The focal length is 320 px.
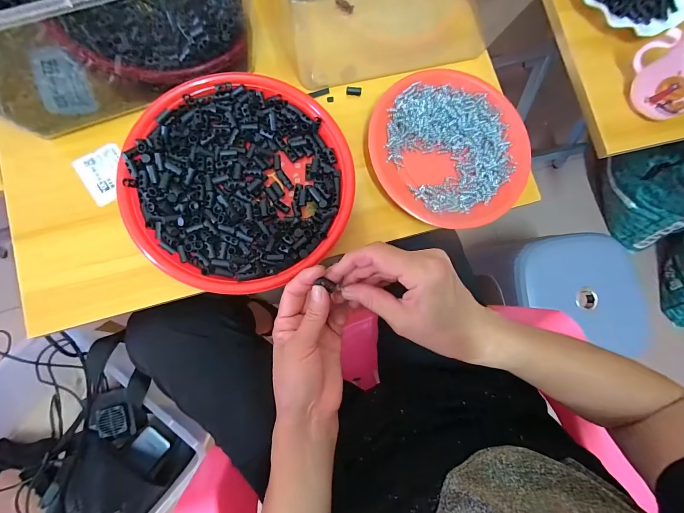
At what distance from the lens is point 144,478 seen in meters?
0.492

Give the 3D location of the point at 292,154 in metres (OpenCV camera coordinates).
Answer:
(-0.057, -0.118, 0.367)

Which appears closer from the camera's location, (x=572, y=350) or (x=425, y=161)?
(x=572, y=350)

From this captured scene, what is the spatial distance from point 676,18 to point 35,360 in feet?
3.397

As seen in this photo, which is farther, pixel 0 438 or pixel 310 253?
pixel 0 438

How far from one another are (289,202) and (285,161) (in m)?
0.050

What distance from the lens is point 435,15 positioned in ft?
1.357

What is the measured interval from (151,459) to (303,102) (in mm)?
579

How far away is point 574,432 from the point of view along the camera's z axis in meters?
0.397

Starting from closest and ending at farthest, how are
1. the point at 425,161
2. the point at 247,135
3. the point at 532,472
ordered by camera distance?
the point at 532,472, the point at 247,135, the point at 425,161

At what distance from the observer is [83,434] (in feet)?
1.624

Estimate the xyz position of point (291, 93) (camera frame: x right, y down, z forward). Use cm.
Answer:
(-5.8, -18.8, 36.6)

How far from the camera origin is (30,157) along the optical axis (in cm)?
35.1

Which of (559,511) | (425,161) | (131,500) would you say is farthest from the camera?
(131,500)

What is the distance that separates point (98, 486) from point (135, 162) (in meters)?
0.494

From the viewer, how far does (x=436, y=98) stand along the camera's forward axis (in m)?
0.385

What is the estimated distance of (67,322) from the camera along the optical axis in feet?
1.134

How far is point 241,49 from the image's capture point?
1.148ft

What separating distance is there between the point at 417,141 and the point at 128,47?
0.333 m

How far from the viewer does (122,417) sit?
50.7 centimetres

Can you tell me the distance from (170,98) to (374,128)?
0.227 meters

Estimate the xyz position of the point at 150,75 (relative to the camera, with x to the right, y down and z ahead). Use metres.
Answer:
(-0.199, -0.188, 0.330)

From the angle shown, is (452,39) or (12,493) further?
(12,493)
